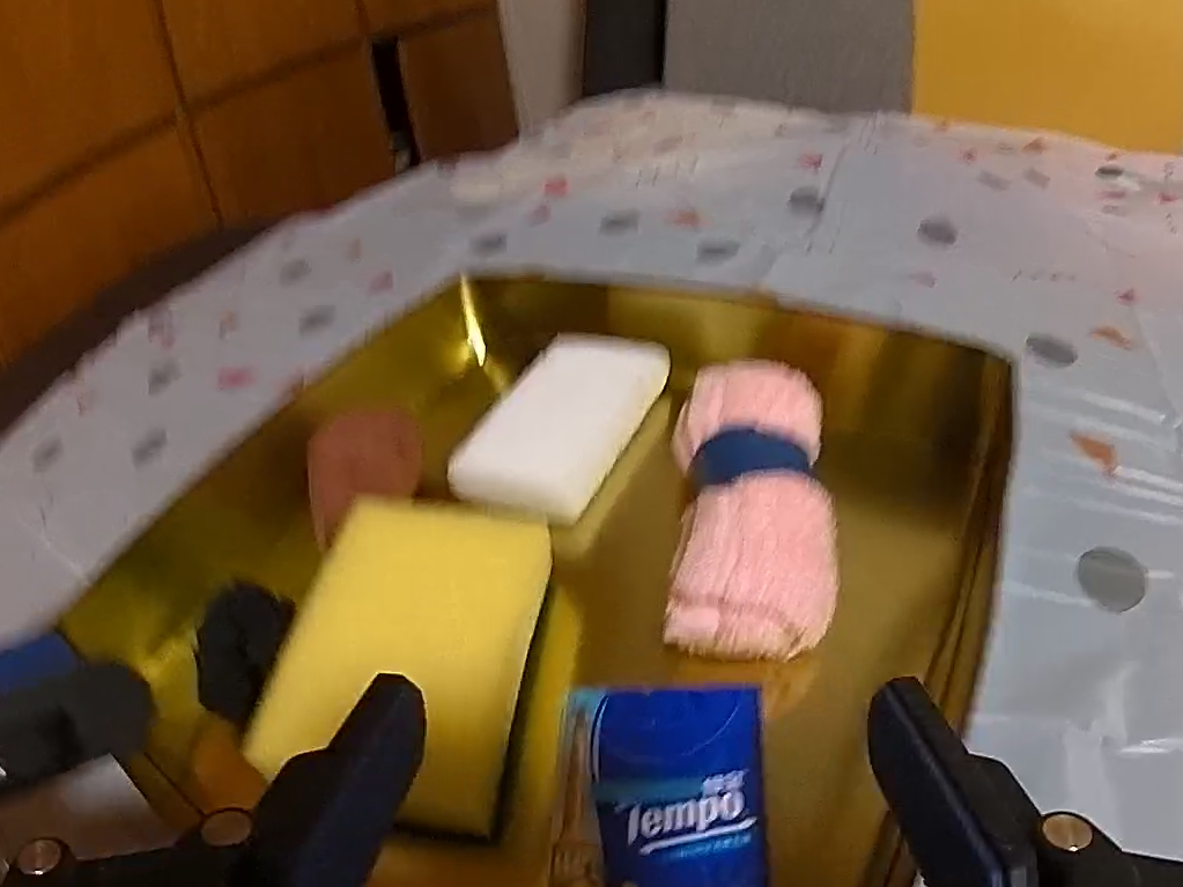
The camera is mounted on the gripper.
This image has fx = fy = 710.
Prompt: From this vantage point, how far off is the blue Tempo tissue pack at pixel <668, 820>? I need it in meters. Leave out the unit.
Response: 0.151

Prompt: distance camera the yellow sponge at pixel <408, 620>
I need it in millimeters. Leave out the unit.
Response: 200

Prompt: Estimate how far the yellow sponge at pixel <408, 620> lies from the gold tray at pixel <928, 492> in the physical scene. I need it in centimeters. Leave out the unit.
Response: 19.7

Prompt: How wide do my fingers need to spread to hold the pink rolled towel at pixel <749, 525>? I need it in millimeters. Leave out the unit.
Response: 46

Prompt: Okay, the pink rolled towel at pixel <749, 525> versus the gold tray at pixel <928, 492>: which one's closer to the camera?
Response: pink rolled towel

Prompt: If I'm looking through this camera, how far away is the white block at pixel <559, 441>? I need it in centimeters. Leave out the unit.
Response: 27.4

